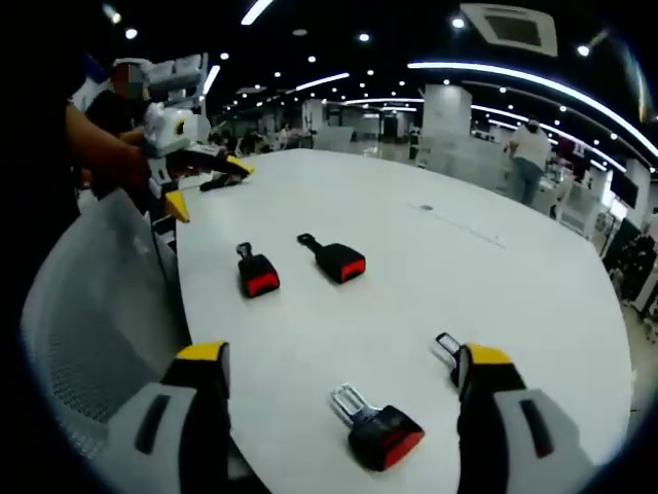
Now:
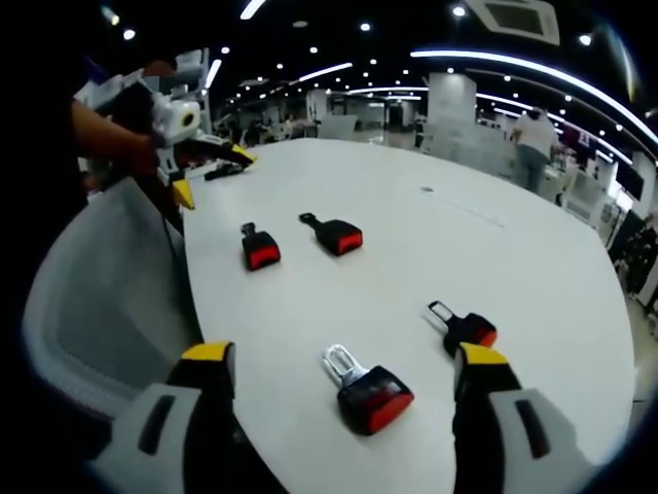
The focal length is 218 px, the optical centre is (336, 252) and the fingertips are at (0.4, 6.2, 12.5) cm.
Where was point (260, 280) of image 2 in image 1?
[259, 308]
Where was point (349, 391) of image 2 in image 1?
[360, 432]
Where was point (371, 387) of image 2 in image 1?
[383, 427]
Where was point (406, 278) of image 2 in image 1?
[411, 307]
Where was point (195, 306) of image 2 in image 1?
[190, 331]
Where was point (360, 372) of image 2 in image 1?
[371, 411]
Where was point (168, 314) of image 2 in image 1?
[160, 335]
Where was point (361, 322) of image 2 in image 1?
[368, 357]
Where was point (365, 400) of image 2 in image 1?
[377, 439]
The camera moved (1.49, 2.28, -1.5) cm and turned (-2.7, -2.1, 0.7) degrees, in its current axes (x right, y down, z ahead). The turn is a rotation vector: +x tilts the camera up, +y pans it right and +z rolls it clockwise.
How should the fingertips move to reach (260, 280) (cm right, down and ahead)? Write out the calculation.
Match in image 1: (259, 308)
Lens distortion: too large to triangulate
Estimated depth ≈ 28.2 cm
Right of the camera ≈ -10.3 cm
Down from the camera ≈ 3.8 cm
From the fingertips = (right, down, depth) - fingertips = (-10.3, 3.8, 28.2) - (0.4, 6.2, 12.5) = (-10.7, -2.4, 15.7) cm
Would the fingertips close on that exact spot? no
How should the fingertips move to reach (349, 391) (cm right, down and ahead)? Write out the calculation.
Match in image 1: (360, 432)
Lens distortion: too large to triangulate
Estimated depth ≈ 13.8 cm
Right of the camera ≈ 0.9 cm
Down from the camera ≈ 10.4 cm
From the fingertips = (right, down, depth) - fingertips = (0.9, 10.4, 13.8) - (0.4, 6.2, 12.5) = (0.5, 4.2, 1.3) cm
Would the fingertips close on that exact spot? no
